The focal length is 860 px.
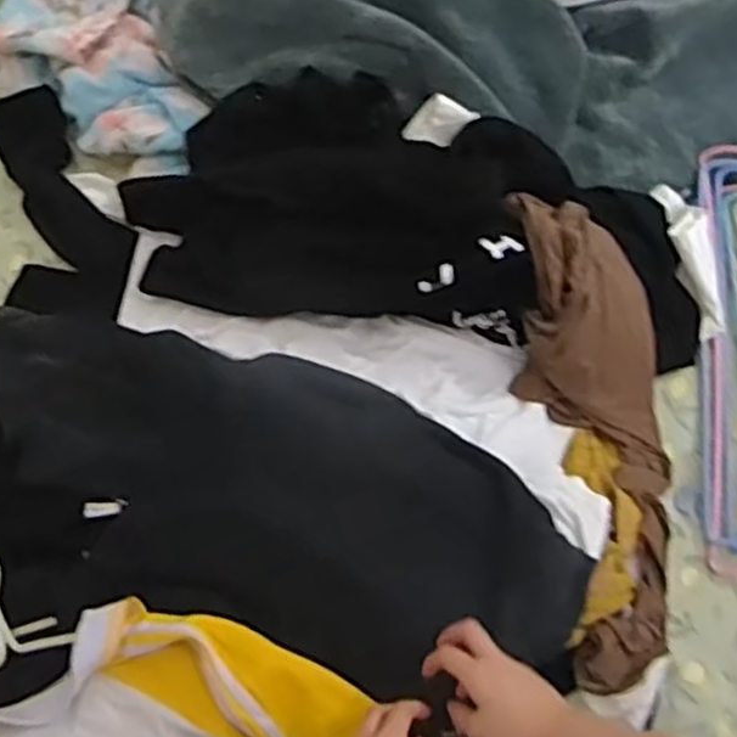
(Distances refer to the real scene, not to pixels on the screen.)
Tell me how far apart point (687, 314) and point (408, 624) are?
1.566 ft

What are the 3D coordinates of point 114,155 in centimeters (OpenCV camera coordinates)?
(-29.3, -24.5, 100.6)

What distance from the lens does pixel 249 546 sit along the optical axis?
745 millimetres

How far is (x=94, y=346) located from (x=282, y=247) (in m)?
0.221

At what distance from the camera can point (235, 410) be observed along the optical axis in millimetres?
771

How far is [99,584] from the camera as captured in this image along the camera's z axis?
779 millimetres

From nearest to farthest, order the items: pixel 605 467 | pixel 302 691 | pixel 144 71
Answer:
1. pixel 302 691
2. pixel 605 467
3. pixel 144 71

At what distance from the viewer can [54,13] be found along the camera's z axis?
102.4 cm

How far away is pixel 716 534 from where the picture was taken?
2.934ft

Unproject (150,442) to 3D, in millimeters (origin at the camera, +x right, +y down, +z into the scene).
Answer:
(-205, 69, 799)

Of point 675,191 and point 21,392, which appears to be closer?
point 21,392

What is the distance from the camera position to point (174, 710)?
73.1cm

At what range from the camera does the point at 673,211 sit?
98.3 centimetres

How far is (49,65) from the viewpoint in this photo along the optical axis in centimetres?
105.3

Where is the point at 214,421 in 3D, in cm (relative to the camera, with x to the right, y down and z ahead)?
(-13.9, 4.8, 77.0)

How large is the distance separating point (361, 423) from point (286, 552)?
0.136 m

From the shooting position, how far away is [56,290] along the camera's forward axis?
0.982 metres

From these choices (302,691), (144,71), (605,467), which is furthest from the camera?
(144,71)

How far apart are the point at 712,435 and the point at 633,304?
0.568ft

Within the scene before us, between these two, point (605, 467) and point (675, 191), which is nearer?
point (605, 467)

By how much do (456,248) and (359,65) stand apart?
22.1cm

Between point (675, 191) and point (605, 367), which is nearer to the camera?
point (605, 367)

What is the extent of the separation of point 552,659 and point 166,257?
0.578 m
